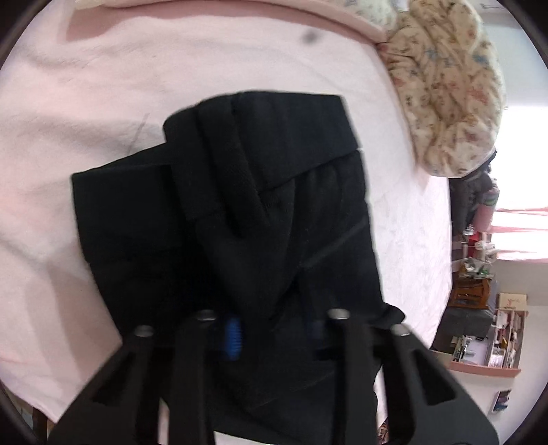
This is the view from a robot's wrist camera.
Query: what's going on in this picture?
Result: a gripper is held over a rumpled black garment lying on a bed with a pale pink floral cover, with a patterned pillow and some shelves off to the right.
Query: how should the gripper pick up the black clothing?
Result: pinch a raised fold and lift gently
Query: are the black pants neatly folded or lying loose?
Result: lying loose and rumpled
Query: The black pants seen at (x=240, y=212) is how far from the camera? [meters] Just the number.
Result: 0.078
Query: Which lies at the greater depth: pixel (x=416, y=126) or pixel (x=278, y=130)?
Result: pixel (x=416, y=126)
